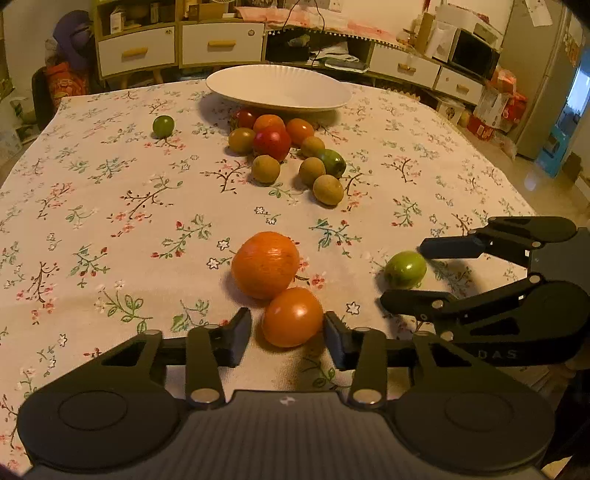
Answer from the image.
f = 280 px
To sit at the horizontal centre of the frame, the floral cloth at (x=124, y=229) should move right.
Looking at the image, the floral cloth at (x=124, y=229) is positioned relative to the white plate at (x=283, y=87) in this vertical direction: down.
The way the white plate at (x=283, y=87) must go, vertically in the frame, to land at the green fruit at (x=406, y=267) is down.
The horizontal direction the floral cloth at (x=124, y=229) must move in the image to reach the green fruit at (x=406, y=267) is right.
compared to the floral cloth at (x=124, y=229), the orange fruit at (x=265, y=264) is more to the right in this shot.
